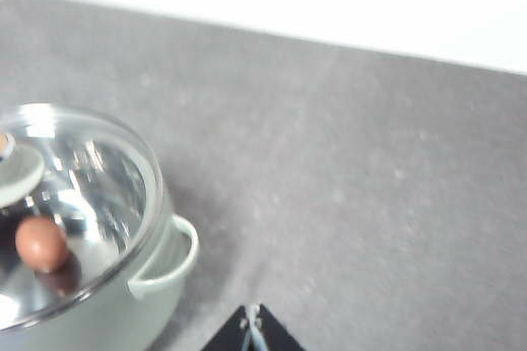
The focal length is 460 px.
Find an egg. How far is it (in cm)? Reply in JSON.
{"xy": [42, 246], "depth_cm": 40.7}
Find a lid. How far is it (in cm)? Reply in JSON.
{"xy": [71, 168], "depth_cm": 45.0}
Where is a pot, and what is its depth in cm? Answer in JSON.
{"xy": [14, 331], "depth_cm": 30.6}
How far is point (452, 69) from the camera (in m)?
0.71
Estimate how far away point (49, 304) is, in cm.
31.4
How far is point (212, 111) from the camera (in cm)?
66.5
